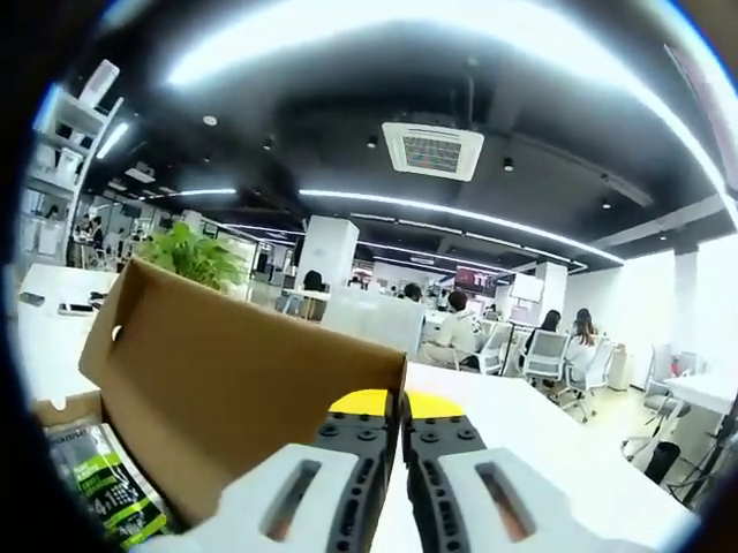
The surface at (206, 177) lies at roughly 3.42 m from the camera.
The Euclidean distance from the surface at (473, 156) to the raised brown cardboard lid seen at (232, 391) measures 2.54 m.
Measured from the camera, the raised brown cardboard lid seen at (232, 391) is 0.11 m away.
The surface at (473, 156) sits 2.08 m from the camera.
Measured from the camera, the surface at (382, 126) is 1.92 m away.
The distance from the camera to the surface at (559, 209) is 2.72 m.
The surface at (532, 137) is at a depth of 1.73 m.
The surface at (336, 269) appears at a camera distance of 4.98 m.
